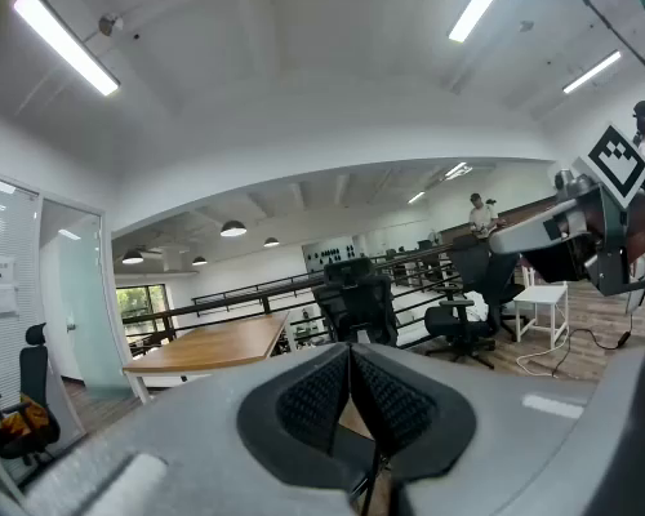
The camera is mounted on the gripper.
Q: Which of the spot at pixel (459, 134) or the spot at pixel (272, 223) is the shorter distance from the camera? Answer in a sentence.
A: Of the spot at pixel (459, 134) and the spot at pixel (272, 223), the lower depth value goes to the spot at pixel (459, 134).
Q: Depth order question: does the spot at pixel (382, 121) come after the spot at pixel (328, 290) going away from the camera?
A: Yep
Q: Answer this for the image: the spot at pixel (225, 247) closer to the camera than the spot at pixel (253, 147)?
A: Nope
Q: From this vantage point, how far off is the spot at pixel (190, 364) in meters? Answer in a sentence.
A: From where the picture was taken, the spot at pixel (190, 364) is about 0.90m away.
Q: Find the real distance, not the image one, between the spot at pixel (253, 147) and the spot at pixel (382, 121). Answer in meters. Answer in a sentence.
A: The estimated distance from the spot at pixel (382, 121) to the spot at pixel (253, 147) is 1.69m.
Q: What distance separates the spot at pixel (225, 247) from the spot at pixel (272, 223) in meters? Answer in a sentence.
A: The spot at pixel (225, 247) and the spot at pixel (272, 223) sit about 1.91m from each other.
